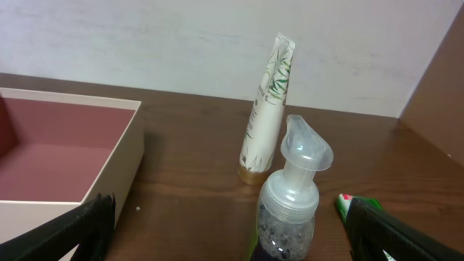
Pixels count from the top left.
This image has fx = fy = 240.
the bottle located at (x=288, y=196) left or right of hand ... right
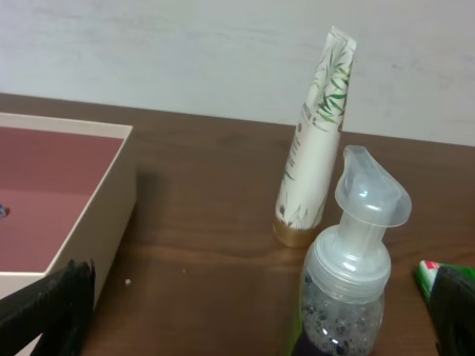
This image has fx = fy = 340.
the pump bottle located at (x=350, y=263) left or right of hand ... right
